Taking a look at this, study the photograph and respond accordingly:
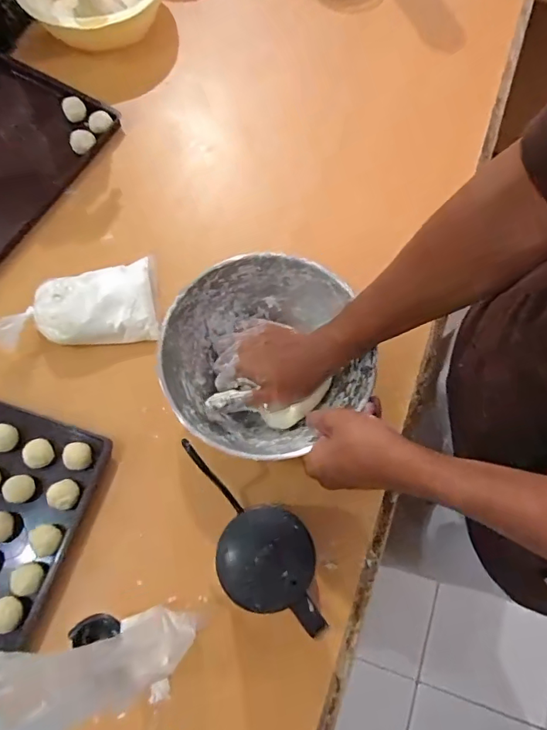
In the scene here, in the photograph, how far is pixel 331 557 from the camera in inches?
19.30

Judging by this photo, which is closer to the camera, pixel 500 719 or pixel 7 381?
pixel 7 381

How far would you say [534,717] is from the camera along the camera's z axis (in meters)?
1.076

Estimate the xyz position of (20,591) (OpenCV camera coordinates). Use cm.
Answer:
(-24.9, 22.2, 46.1)

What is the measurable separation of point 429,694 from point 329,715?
821 mm

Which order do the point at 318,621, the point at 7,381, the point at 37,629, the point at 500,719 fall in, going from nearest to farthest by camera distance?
the point at 318,621, the point at 37,629, the point at 7,381, the point at 500,719

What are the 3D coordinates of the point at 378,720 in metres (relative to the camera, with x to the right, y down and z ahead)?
(0.235, 0.796, 1.051)

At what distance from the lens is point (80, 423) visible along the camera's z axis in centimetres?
51.3

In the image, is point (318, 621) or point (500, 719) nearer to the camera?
point (318, 621)

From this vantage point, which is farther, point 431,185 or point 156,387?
point 431,185

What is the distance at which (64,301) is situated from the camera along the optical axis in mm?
536

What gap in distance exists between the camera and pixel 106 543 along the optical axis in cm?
48.9

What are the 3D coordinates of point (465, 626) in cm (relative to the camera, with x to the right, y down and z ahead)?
(46.4, 63.2, 113.7)

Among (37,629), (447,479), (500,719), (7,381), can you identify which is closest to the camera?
(447,479)

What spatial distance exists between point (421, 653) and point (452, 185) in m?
1.106

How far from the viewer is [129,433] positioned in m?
0.523

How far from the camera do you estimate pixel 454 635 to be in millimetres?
1129

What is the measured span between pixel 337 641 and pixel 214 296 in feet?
1.250

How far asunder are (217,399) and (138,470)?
0.122 m

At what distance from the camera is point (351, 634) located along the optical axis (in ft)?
1.549

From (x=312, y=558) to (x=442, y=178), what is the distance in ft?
3.259

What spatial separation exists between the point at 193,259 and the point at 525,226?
0.810 metres

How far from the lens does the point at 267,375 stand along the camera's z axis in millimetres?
488
